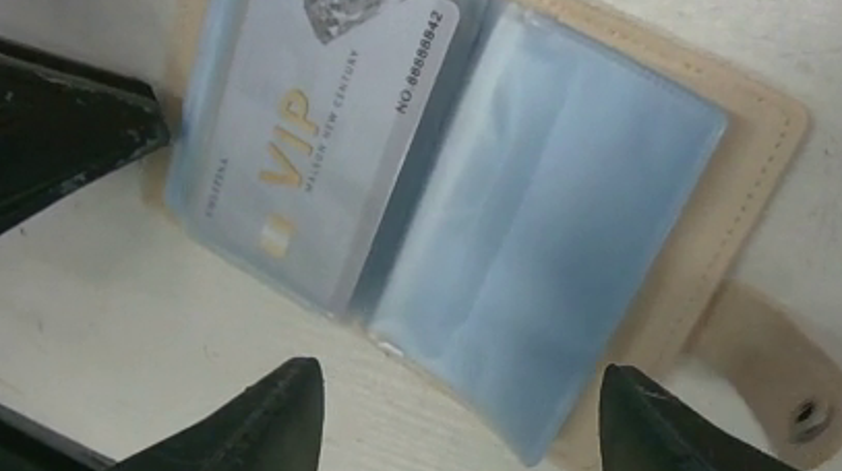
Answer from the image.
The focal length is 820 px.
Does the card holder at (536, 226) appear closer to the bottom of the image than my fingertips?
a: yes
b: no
b
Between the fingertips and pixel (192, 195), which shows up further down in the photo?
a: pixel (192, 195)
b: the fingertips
b
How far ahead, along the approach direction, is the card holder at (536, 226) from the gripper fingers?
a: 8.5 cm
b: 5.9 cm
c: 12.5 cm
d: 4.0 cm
b
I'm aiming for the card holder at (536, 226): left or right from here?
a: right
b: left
a
